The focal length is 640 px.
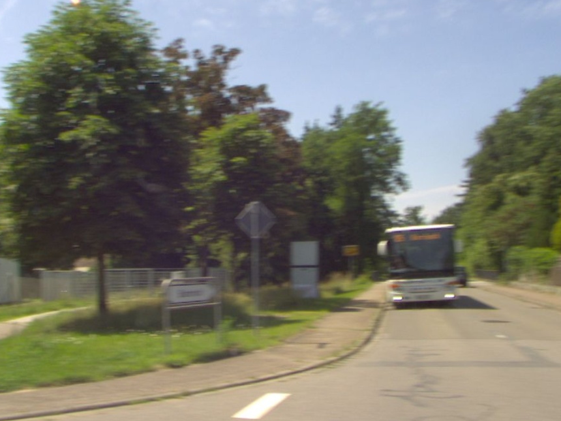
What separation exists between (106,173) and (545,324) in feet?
42.7

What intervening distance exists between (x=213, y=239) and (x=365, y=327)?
8949 mm

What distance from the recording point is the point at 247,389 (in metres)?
8.48

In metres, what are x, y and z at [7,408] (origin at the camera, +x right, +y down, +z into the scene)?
(-3.13, 2.15, 6.87)

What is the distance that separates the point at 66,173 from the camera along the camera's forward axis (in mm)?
17388

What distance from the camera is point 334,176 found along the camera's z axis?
6574 cm

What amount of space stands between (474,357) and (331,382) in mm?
3789

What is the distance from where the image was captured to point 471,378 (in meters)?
9.29

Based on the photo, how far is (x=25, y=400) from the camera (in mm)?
7416

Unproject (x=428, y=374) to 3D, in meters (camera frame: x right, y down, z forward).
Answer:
(2.21, 2.39, 9.77)

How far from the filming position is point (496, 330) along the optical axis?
16.7 metres

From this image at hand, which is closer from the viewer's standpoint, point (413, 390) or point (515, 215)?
point (413, 390)

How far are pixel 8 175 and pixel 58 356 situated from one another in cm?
1022

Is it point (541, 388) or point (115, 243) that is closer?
point (541, 388)

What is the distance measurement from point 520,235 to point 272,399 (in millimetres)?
46269

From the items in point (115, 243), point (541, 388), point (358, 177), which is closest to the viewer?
point (541, 388)

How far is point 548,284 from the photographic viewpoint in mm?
37282

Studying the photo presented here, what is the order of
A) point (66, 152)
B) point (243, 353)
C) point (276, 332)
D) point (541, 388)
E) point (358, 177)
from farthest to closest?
point (358, 177) → point (66, 152) → point (276, 332) → point (243, 353) → point (541, 388)

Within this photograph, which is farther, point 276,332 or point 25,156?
point 25,156

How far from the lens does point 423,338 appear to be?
15.2m

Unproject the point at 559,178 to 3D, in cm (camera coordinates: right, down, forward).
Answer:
(1911, -194, 4727)

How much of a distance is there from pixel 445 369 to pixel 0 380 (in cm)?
671

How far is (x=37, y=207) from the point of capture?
17.5 metres
